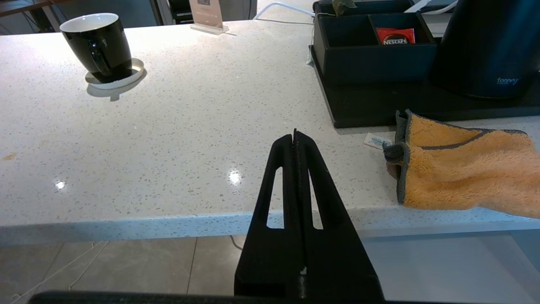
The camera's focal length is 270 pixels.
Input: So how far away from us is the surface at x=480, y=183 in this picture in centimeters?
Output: 25.1
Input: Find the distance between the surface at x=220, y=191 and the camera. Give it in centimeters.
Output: 27.7
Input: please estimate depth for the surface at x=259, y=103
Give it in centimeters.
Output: 38.6
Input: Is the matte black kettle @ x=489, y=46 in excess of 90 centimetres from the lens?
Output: nope
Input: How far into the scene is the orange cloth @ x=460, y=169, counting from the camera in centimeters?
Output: 25.9
